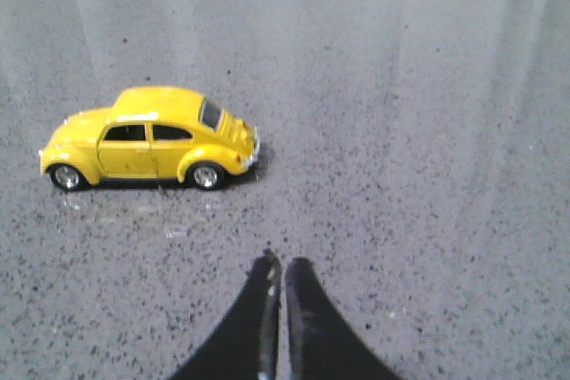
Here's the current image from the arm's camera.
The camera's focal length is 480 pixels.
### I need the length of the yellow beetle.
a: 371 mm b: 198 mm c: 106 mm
c

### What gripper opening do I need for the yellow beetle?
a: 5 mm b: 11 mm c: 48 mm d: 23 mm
c

